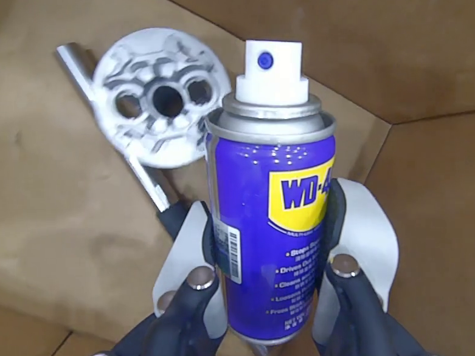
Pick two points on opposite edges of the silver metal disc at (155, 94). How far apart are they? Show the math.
Real span ≈ 6.2 cm
Opposite edges: (131, 155), (182, 31)
Span in pixels = sqrt((182 - 131)^2 + (155 - 31)^2) = 134 px
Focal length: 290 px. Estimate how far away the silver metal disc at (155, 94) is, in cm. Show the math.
Distance from the camera = focal length * real span / span in pixels = 290 * 6.2 / 134 = 13.4 cm
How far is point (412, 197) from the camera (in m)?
0.157
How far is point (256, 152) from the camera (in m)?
0.083
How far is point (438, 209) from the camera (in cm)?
13.6
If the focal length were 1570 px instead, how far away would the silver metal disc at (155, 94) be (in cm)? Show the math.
Distance from the camera = focal length * real span / span in pixels = 1570 * 6.2 / 134 = 72.6 cm
